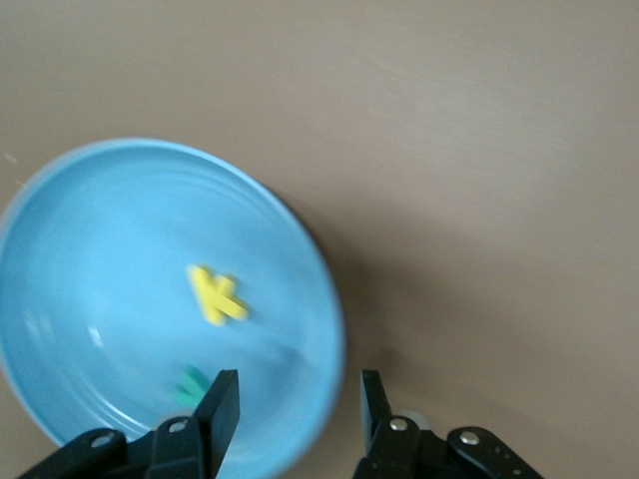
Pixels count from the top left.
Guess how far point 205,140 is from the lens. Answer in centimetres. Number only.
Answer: 20.6
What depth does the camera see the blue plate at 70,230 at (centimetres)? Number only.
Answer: 21.5
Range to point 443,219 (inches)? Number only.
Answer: 7.6
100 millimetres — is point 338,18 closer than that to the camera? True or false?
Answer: false
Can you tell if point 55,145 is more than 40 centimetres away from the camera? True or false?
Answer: false
